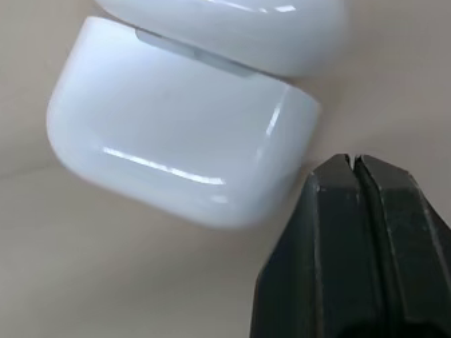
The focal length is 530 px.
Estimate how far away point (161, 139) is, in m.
0.09
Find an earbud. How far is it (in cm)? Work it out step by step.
Position in the image: (174, 115)
Edges: (79, 33), (316, 118)
Span in the image = sqrt((316 - 79)^2 + (118 - 33)^2) = 252 px
Actual span ≈ 4.7 cm
Depth = focal length * actual span / span in the image = 530 * 4.7 / 252 = 9.9 cm
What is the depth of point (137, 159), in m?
0.09
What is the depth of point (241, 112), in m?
0.09
